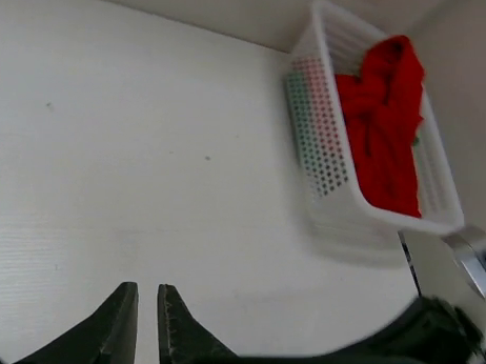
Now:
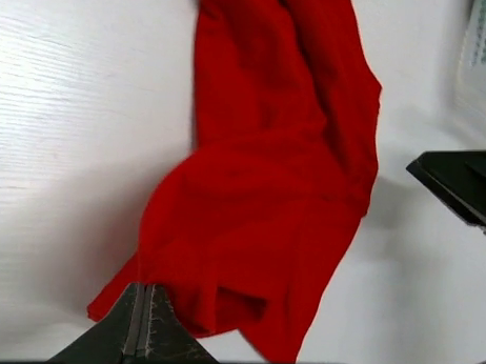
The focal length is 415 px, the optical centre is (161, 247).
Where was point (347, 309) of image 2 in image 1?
out of view
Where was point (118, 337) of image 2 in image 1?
on the gripper
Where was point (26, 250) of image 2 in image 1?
out of view
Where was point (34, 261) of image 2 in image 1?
out of view
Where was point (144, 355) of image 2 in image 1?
on the gripper
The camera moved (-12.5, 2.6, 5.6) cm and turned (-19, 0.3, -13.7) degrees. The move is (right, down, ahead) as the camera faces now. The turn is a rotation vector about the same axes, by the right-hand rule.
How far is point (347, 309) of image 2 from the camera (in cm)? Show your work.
Match in image 1: out of view, so can't triangulate
Depth ~ 44.8 cm
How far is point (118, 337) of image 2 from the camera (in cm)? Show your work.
Match in image 1: it moves with the camera, so can't triangulate
Depth ~ 9.3 cm
